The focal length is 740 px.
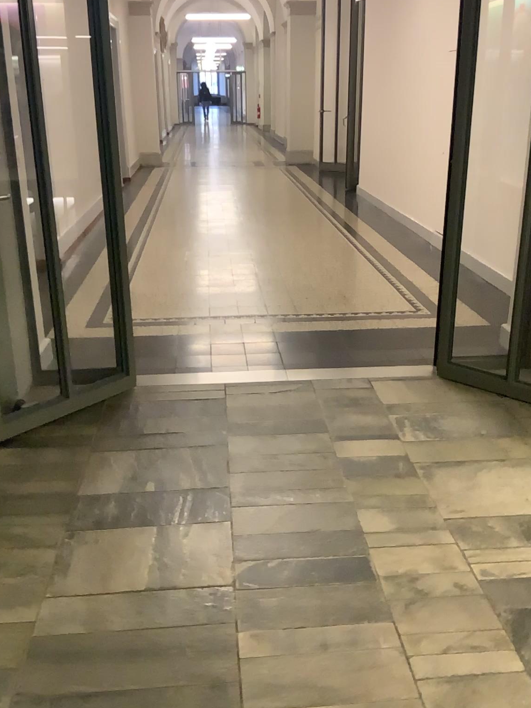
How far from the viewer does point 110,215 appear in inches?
140

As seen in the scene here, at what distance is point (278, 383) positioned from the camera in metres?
3.86

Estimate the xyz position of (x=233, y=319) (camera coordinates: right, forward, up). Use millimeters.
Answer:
(-209, 4835, 220)

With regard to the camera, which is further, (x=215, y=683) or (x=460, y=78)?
(x=460, y=78)

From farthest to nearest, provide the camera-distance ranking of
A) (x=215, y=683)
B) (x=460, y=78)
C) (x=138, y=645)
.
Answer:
(x=460, y=78) > (x=138, y=645) > (x=215, y=683)

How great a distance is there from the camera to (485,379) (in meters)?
3.75

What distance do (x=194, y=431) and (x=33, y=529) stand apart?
901 mm

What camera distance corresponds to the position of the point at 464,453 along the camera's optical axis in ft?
10.3

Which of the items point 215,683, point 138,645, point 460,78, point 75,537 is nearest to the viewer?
point 215,683

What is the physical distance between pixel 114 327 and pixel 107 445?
2.27ft

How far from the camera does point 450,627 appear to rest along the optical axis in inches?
84.0

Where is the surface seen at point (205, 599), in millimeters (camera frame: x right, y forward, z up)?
(-183, 2272, -746)

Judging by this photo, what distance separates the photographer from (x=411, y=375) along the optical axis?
3938 millimetres

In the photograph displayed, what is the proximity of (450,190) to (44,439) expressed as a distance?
2.27m

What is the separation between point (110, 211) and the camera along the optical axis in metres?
3.56

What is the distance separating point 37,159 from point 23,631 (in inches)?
91.8

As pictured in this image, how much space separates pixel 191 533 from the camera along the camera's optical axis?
8.54 ft

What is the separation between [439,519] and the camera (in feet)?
8.75

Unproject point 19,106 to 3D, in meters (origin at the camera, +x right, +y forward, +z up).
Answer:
(-1.16, 3.50, 1.17)

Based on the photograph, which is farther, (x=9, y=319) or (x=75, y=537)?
(x=9, y=319)

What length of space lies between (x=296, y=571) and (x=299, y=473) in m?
0.62

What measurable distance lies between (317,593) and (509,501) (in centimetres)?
90
